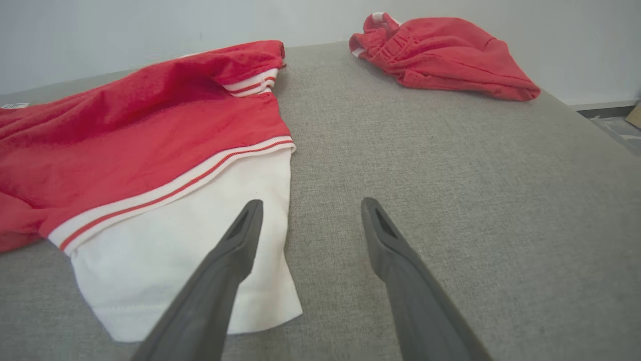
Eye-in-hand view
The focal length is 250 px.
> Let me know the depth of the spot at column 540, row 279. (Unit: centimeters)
13.0 cm
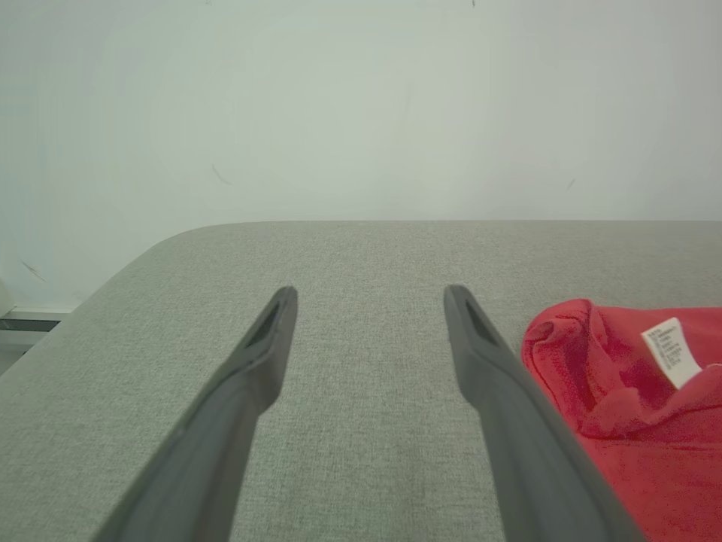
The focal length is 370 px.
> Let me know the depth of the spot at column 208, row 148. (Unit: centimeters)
61.9 cm
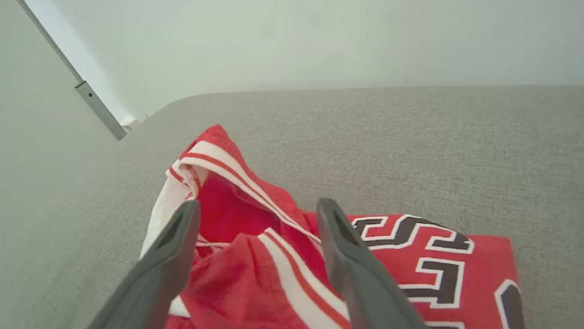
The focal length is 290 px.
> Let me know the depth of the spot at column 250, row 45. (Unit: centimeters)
64.8 cm
